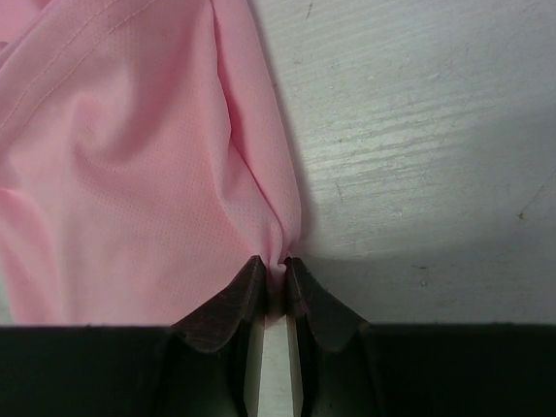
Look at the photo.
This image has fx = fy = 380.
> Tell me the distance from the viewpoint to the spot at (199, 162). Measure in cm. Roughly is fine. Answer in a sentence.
Looking through the camera, the spot at (199, 162) is about 15 cm away.
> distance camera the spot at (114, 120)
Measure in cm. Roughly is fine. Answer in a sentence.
The distance from the camera to the spot at (114, 120) is 16 cm.
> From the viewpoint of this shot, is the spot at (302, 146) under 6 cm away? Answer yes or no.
no
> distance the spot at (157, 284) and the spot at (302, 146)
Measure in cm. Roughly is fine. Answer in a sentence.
The distance from the spot at (157, 284) to the spot at (302, 146) is 9 cm.
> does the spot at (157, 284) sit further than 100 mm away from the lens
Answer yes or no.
yes
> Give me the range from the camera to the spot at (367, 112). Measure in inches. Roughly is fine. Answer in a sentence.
Seen from the camera, the spot at (367, 112) lies at a depth of 5 in.
